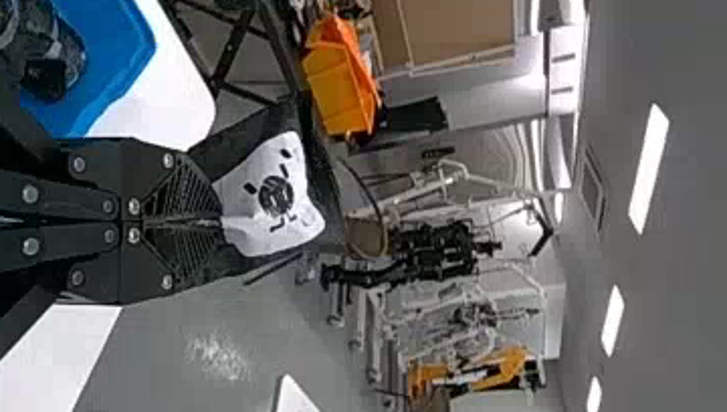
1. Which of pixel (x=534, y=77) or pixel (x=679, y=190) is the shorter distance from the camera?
pixel (x=679, y=190)
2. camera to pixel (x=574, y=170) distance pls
17.6 feet
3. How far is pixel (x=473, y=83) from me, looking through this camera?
17.9 feet
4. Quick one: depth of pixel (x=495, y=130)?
17.1 feet
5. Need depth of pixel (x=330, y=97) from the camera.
4.7 feet
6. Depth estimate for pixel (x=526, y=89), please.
16.9 feet
